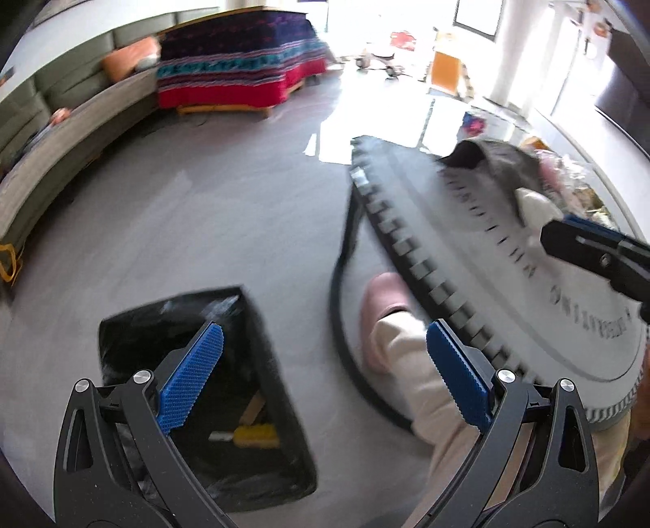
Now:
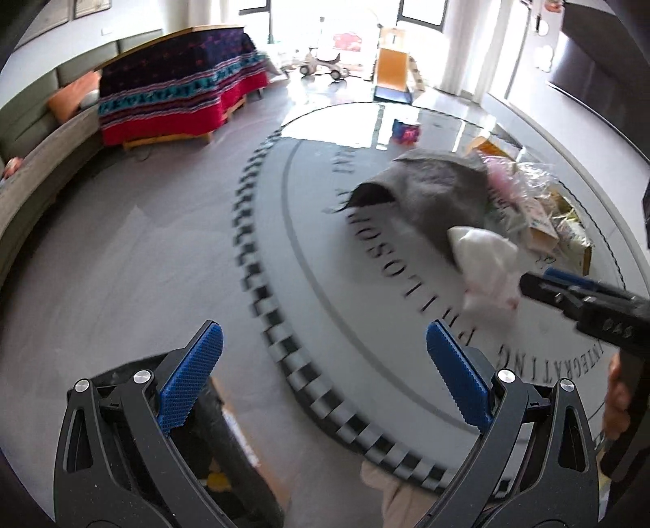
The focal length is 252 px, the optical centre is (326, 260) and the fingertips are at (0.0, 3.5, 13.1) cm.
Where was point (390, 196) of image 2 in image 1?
[481, 153]
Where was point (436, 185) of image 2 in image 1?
[506, 159]
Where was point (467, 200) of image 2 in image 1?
[528, 175]
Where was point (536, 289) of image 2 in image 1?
[573, 245]
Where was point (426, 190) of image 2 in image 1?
[501, 160]
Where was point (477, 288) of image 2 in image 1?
[536, 233]
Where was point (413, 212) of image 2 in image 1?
[495, 168]
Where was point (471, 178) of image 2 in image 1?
[529, 162]
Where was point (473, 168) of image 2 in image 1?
[530, 155]
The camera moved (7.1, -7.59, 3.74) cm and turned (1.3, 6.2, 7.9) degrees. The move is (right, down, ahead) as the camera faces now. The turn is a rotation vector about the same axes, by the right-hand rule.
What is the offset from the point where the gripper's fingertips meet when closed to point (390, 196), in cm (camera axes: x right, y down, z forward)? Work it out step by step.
In image 1: (481, 153)
Lens distortion: too large to triangulate
Depth by eye ≈ 26.6 cm
Right of the camera ≈ 7.1 cm
Down from the camera ≈ -7.1 cm
Offset = (right, down, depth) − fingertips = (7.1, -7.1, 26.6) − (0.0, 3.5, 13.1) = (7.1, -10.6, 13.5) cm
Between the fingers? no
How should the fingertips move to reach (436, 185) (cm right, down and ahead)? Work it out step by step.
In image 1: (506, 159)
Lens distortion: too large to triangulate
Depth by eye ≈ 22.7 cm
Right of the camera ≈ 11.0 cm
Down from the camera ≈ -7.5 cm
Offset = (right, down, depth) − fingertips = (11.0, -7.5, 22.7) − (0.0, 3.5, 13.1) = (11.0, -11.0, 9.6) cm
Between the fingers? no
